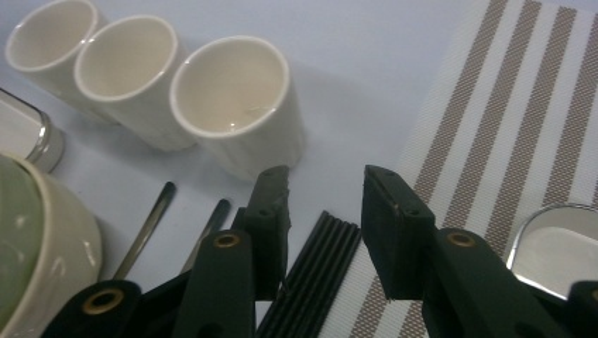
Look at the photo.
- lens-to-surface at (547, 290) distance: 158 mm.
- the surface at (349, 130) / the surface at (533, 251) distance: 126 mm.
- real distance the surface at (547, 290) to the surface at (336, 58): 196 mm.
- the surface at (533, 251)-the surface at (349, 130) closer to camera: The surface at (533, 251).
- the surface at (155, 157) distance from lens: 225 mm.
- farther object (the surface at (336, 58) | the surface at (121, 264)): The surface at (336, 58).
